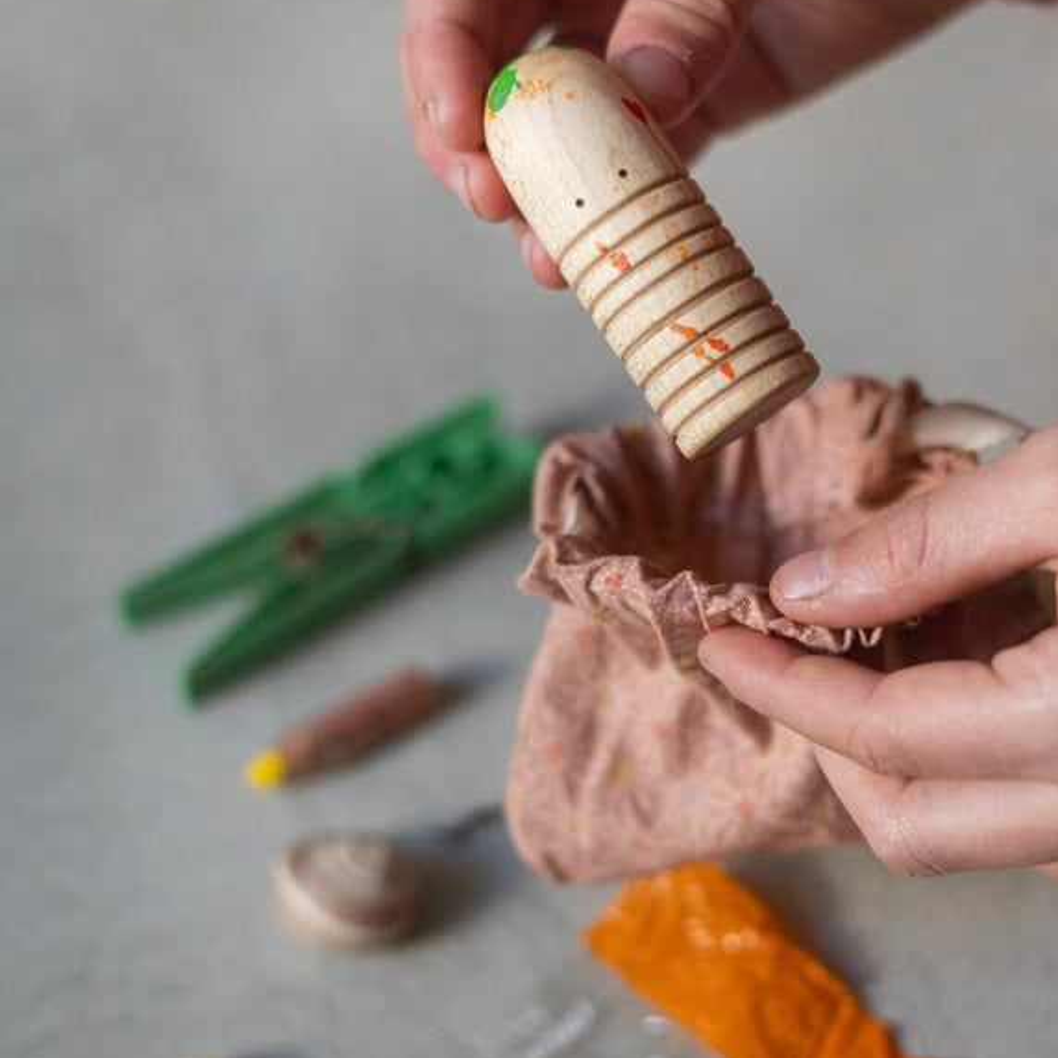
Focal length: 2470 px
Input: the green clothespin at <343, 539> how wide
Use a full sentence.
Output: The green clothespin at <343, 539> has a width of 2.5cm.
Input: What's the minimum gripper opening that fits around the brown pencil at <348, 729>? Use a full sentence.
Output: Side to side, the width of the brown pencil at <348, 729> is about 1.0cm.
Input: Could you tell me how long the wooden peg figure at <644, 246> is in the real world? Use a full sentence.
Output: In real life, the wooden peg figure at <644, 246> is about 6.0cm long.
